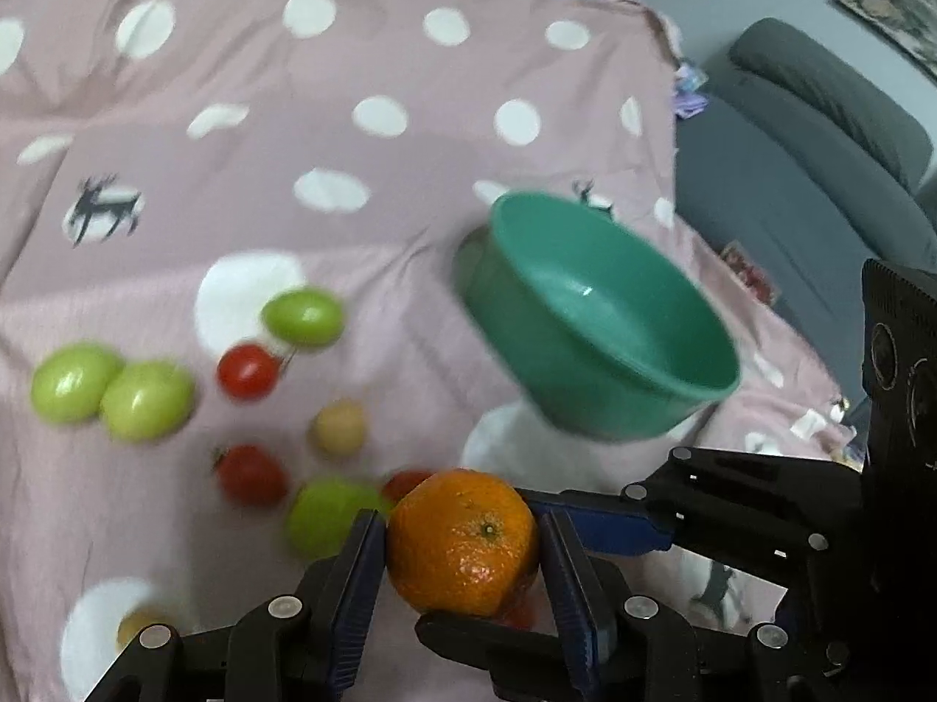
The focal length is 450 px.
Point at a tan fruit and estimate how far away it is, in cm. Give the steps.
Location: (338, 428)
Opposite edges: (311, 442), (367, 419)
Span in pixels = sqrt((367 - 311)^2 + (442 - 419)^2) = 61 px
Physical span ≈ 2.8 cm
Depth = focal length * physical span / span in pixels = 450 * 2.8 / 61 = 20.7 cm
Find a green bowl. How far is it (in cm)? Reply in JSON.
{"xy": [602, 321], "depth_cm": 37.9}
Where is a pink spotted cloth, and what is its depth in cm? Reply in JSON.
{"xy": [175, 122], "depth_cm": 33.8}
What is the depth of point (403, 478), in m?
0.19
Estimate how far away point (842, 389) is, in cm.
57.8
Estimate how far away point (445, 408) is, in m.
0.24
